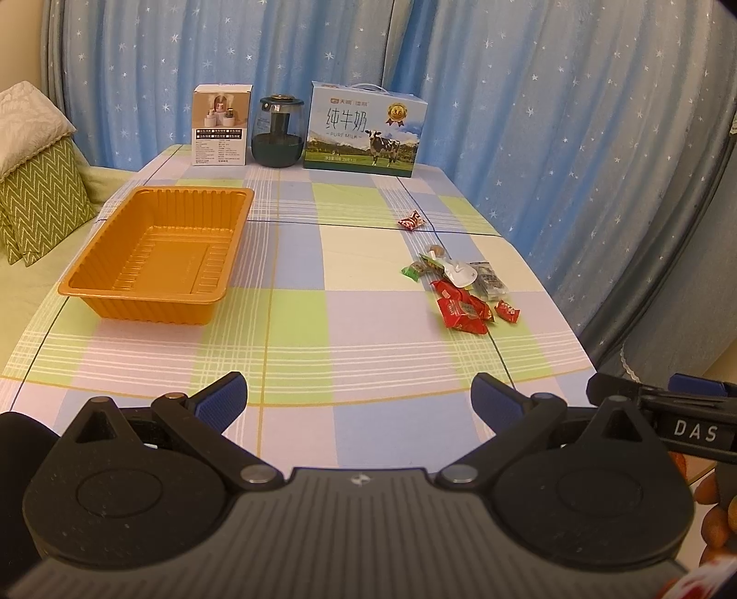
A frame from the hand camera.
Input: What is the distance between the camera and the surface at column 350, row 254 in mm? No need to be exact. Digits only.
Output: 538
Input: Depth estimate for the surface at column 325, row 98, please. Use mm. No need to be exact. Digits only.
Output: 684
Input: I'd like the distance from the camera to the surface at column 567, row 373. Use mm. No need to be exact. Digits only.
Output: 411
